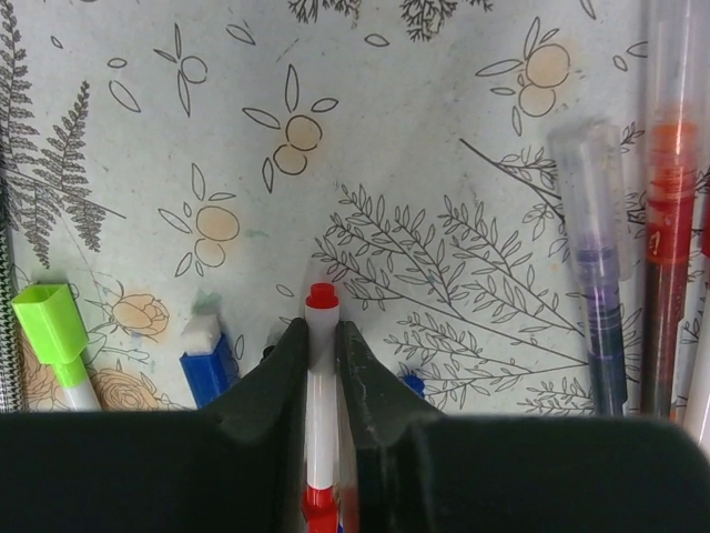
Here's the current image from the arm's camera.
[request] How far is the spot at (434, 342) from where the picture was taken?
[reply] 6.0 inches
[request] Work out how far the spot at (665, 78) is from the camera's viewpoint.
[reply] 4.4 inches
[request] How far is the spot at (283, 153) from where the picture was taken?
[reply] 5.0 inches
